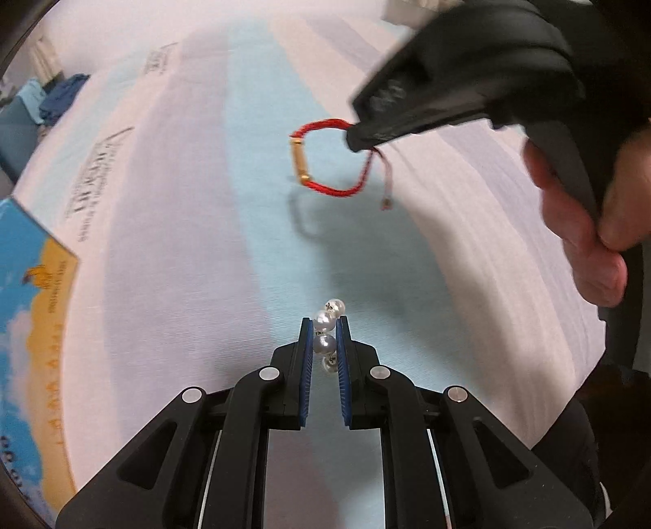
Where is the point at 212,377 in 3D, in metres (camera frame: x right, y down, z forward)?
(-0.074, 0.074, 0.145)

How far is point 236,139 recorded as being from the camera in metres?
0.259

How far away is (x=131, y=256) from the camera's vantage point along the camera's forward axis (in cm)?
17.6

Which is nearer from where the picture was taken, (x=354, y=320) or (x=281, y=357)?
(x=281, y=357)

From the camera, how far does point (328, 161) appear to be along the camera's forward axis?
0.794ft

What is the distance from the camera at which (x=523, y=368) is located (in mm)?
161

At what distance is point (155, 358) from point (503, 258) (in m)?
0.323

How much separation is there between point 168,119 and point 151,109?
9.9cm

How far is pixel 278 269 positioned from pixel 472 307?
0.163 m

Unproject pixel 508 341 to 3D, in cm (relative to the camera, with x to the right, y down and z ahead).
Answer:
(16.6, 6.6, 17.2)

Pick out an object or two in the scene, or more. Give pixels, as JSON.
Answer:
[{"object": "red bracelet", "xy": [325, 162]}, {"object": "short pearl strand", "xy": [325, 321]}]

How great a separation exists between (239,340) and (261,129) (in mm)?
249

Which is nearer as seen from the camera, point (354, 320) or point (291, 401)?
point (291, 401)

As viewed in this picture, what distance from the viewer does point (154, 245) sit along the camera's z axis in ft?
0.603

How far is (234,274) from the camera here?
0.583ft

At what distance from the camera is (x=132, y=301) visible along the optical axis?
0.158m

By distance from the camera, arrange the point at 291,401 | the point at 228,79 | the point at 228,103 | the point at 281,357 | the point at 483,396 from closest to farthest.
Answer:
the point at 291,401
the point at 281,357
the point at 483,396
the point at 228,103
the point at 228,79

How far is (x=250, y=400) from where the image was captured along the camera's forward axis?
6.0cm
